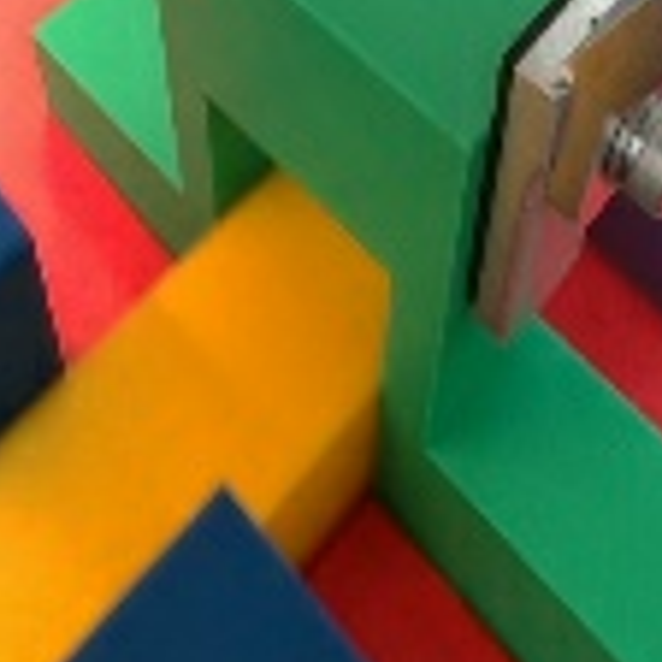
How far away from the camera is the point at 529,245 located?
0.388 feet

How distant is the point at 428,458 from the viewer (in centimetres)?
15.0

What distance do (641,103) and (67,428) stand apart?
9.3 centimetres

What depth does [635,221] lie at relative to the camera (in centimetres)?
19.2

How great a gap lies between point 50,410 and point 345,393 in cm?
4.8

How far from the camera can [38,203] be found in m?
0.199

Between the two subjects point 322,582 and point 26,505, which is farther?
point 322,582

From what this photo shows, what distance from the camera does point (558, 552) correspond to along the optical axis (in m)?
0.142

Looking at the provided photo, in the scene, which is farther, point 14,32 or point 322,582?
point 14,32

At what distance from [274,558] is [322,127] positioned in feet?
0.149

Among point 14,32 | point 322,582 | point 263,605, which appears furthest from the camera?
point 14,32

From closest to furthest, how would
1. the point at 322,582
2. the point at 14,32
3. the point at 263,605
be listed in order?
1. the point at 263,605
2. the point at 322,582
3. the point at 14,32

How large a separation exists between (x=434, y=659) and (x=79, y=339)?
0.084 meters

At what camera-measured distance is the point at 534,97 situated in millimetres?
103

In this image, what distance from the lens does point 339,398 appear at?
152 mm

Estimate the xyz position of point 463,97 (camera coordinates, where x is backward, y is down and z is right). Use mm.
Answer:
(-111, -21, 16)

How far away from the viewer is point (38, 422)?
14.6 cm

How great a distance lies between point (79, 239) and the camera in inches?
7.71

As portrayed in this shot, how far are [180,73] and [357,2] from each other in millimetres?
44

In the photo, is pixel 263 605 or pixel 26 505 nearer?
pixel 263 605

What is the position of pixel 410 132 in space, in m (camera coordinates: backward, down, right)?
(-0.114, -0.018, 0.010)

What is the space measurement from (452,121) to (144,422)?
66 mm

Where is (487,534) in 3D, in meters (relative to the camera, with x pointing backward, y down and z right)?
(-0.148, 0.024, 0.025)
